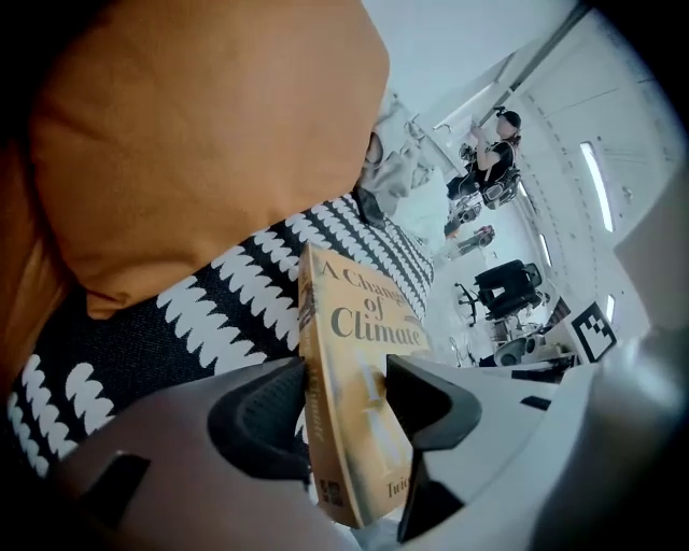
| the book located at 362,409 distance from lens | 8.4 centimetres |
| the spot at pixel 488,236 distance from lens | 337.3 centimetres |
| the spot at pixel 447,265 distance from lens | 236.9 centimetres |
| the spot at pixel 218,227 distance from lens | 12.6 centimetres |
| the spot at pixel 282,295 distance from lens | 18.2 centimetres |
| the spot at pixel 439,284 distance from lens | 170.1 centimetres |
